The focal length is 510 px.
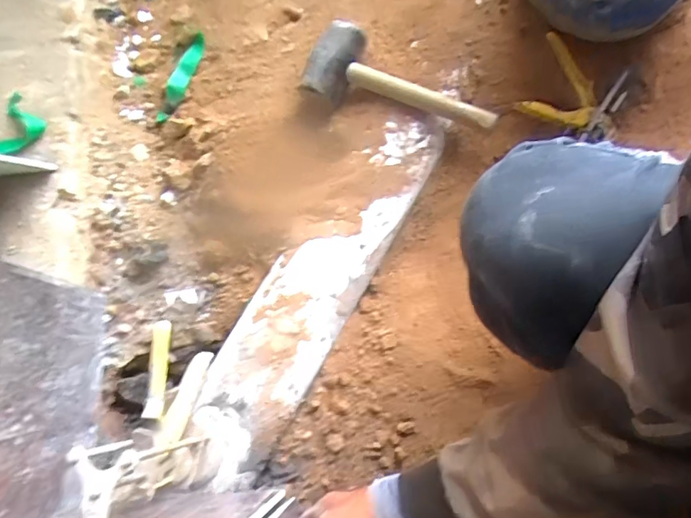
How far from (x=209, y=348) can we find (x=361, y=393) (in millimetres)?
231

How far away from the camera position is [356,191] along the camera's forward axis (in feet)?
2.290

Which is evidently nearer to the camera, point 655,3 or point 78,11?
point 655,3

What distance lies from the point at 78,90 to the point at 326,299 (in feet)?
1.672

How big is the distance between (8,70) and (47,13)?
0.355 feet

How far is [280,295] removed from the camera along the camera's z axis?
2.174ft

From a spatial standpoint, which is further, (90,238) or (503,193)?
(90,238)

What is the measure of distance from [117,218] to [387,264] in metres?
0.399

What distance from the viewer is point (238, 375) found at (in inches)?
25.07

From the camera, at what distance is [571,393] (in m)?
0.347

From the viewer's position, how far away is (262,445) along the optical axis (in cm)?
63.6

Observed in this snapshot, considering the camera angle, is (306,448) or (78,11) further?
(78,11)

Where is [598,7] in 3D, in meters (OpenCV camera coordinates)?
(0.354, -0.352, 0.683)

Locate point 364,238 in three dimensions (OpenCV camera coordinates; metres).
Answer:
(0.026, -0.027, 0.679)

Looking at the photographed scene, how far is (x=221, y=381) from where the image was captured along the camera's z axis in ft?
2.104

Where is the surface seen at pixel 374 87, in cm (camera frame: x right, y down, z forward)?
(4.2, -24.2, 70.8)

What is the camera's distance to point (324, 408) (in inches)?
26.36

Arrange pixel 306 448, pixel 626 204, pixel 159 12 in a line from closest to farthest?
pixel 626 204 → pixel 306 448 → pixel 159 12

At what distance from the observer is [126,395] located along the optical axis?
76.7cm

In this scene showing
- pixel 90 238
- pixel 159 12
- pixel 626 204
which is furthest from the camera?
pixel 159 12

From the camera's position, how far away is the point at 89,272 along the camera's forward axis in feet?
2.484

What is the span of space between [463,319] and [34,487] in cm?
51.5

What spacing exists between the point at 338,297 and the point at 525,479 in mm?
336
